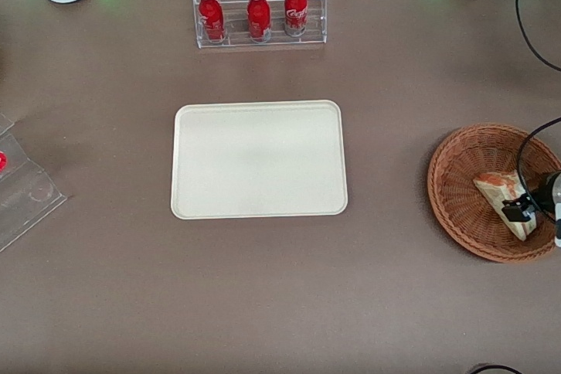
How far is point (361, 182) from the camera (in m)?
1.09
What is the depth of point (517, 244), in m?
1.00
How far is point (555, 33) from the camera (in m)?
1.20
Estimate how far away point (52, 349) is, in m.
0.98
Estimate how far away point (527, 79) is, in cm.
116.3
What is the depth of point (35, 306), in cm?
102.0
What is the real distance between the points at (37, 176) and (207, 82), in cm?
43.2
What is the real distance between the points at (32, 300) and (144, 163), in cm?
35.1
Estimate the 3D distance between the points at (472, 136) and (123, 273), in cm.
78.4
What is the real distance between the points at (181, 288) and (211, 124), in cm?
35.6
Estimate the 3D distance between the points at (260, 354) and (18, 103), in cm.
78.8
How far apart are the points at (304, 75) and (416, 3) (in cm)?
34.0
